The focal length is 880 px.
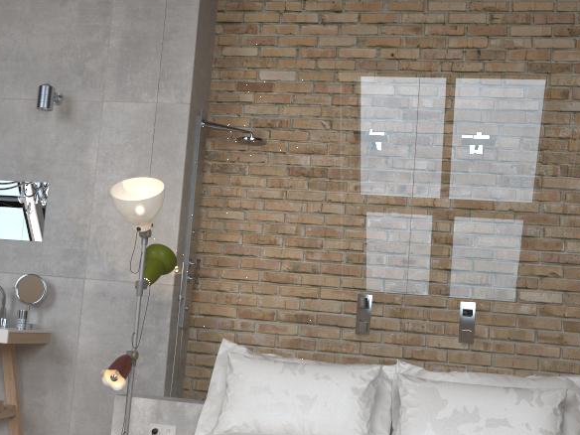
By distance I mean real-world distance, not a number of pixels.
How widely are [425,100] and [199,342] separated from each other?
1713 mm

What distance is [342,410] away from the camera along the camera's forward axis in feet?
12.5

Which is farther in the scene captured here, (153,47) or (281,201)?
(153,47)

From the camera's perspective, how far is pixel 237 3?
4.81 metres

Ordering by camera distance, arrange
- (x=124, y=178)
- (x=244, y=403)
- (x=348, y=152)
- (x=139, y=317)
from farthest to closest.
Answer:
(x=124, y=178) → (x=348, y=152) → (x=139, y=317) → (x=244, y=403)

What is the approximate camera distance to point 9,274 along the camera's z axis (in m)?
5.49

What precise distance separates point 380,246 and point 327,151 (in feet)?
1.88

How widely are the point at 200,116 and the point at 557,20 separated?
190 cm

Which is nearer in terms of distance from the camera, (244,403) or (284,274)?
(244,403)

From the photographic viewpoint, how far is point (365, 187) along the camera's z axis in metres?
4.55

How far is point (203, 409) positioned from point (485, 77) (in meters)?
2.17

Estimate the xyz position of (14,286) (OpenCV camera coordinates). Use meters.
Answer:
(-1.74, 0.44, 5.48)

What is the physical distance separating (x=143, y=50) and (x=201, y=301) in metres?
1.83

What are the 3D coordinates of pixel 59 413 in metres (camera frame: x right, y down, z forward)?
(-1.41, 1.20, 5.32)

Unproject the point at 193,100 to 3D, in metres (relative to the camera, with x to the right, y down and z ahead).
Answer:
(-0.53, -0.63, 4.77)

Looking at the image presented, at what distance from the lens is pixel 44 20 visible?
5689 mm

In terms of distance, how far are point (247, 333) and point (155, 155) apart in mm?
1091

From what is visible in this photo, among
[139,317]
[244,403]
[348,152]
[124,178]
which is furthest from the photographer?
[124,178]

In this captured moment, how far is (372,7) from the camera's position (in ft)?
15.4

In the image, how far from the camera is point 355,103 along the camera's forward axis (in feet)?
15.2

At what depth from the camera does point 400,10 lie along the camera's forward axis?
4653 millimetres

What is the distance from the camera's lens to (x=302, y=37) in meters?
4.72

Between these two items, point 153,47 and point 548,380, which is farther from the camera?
point 153,47
